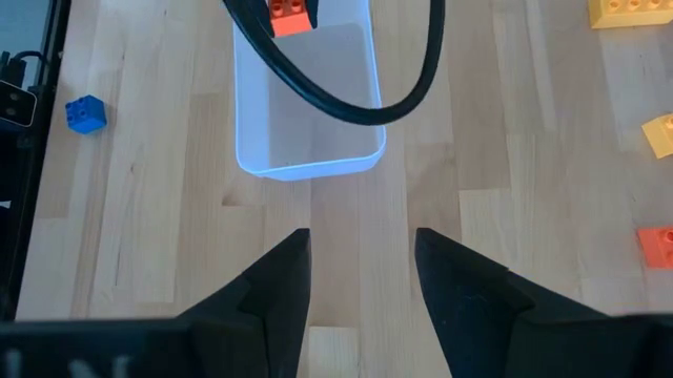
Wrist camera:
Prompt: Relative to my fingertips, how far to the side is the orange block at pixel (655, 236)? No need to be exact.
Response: 25 centimetres right

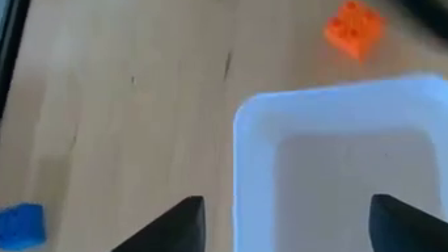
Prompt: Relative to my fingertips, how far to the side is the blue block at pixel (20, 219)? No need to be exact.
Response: 20 centimetres left

